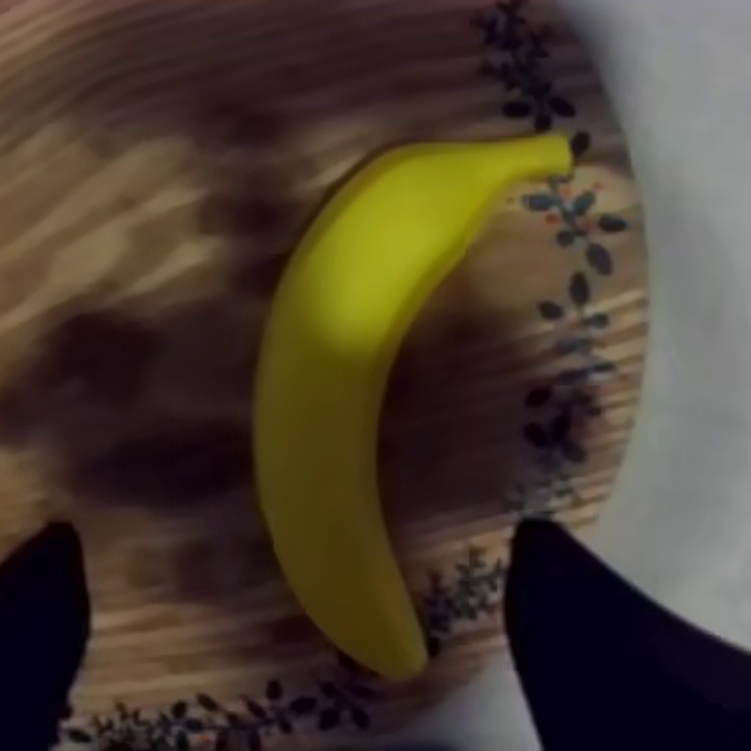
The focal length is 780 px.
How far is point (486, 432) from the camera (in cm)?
20.6
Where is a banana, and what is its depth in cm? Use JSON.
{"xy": [396, 224], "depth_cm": 17.5}
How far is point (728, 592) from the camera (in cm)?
22.0
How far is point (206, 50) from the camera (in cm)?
19.8
